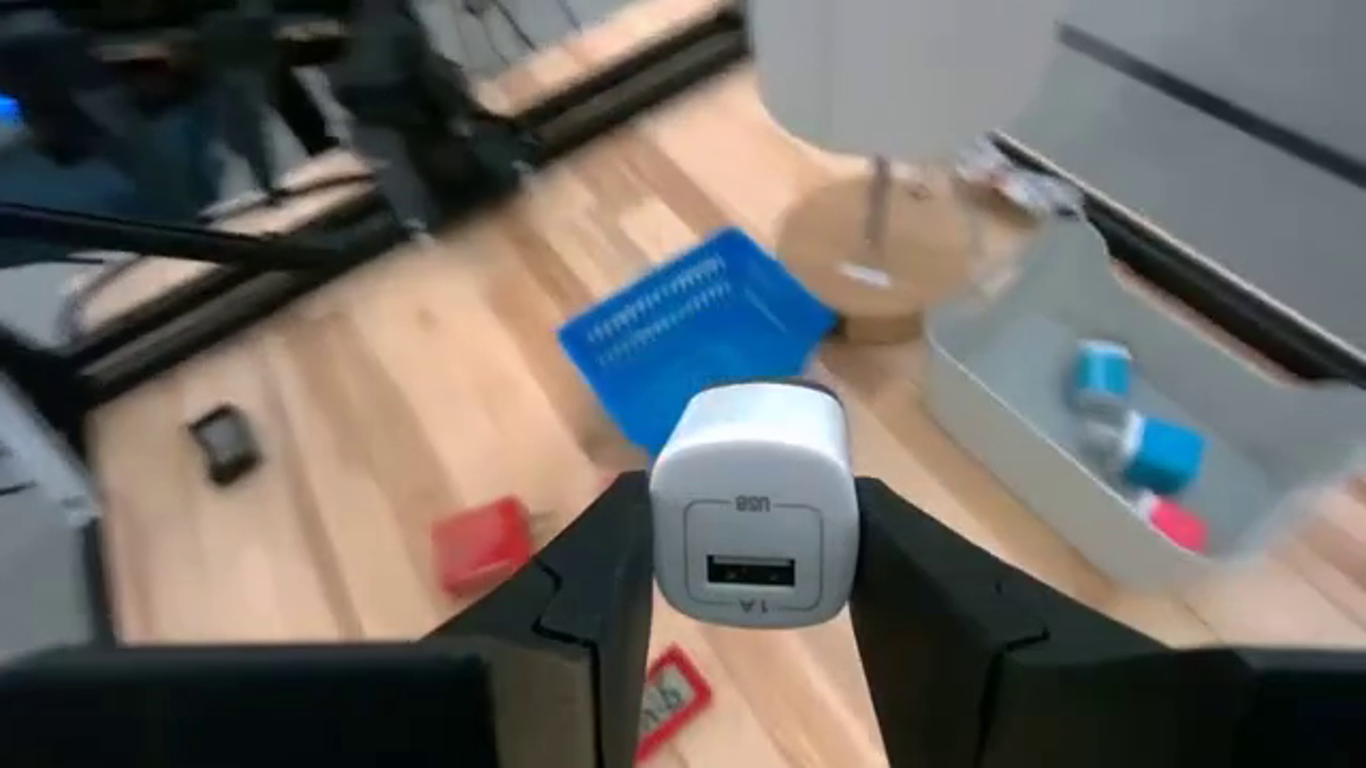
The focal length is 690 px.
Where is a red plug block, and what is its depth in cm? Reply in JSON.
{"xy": [481, 536], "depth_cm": 43.3}
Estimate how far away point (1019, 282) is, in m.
0.453
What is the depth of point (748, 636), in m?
0.403
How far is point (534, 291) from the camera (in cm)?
57.8
